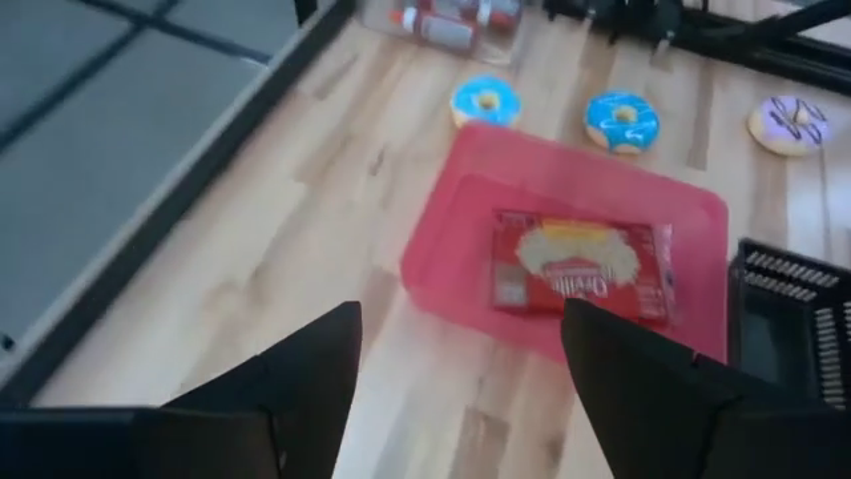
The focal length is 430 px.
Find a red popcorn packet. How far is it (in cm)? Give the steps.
Position in the image: (599, 261)
Edge pixels: (492, 260), (671, 274)
Size in pixels = sqrt((671 - 492)^2 + (274 - 260)^2) = 180 px
Real size: about 17.2 cm
Distance from the camera = focal length * real size / size in pixels = 430 * 17.2 / 180 = 41.1 cm
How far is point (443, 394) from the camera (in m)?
0.355
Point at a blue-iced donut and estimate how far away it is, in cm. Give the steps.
Position in the image: (621, 119)
Edge pixels: (585, 122), (658, 122)
Size in pixels = 658 - 585 = 73 px
Real size: about 8.1 cm
Distance from the camera = focal length * real size / size in pixels = 430 * 8.1 / 73 = 47.7 cm
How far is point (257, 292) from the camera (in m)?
0.390
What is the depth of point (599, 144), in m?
0.496
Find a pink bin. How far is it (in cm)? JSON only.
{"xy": [512, 172], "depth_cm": 45.3}
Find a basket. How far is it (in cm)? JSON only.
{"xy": [790, 290], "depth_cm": 40.3}
